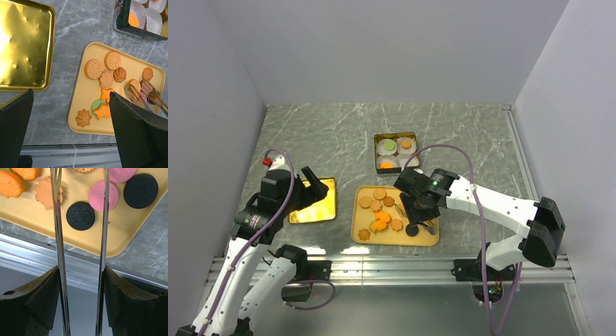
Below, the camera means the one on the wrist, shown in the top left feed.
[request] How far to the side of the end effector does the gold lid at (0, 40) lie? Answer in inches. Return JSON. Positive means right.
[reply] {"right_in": -5.5}
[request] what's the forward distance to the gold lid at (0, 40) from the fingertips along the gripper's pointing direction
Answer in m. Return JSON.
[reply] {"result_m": 0.149}
